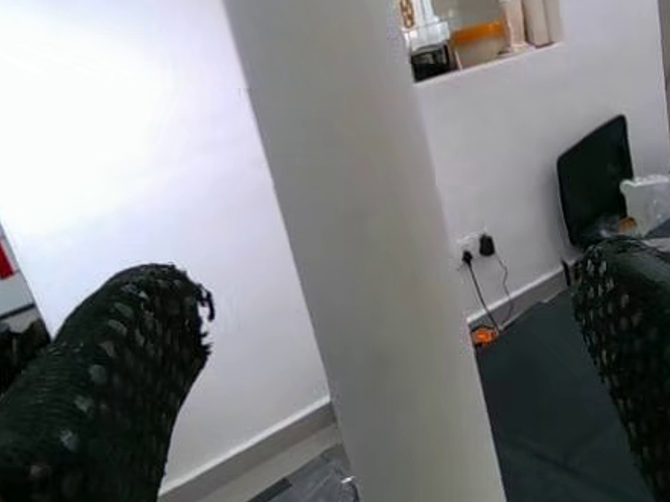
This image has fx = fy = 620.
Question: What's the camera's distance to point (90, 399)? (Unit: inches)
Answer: 2.6

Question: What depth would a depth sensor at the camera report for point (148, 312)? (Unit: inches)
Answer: 3.3

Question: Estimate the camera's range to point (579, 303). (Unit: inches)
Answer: 3.9

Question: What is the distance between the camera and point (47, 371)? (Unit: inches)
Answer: 2.6

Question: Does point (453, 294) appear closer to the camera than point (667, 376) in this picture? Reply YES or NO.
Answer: NO.

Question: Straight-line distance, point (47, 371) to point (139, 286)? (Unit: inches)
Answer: 0.8

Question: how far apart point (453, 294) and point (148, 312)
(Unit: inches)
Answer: 1.9

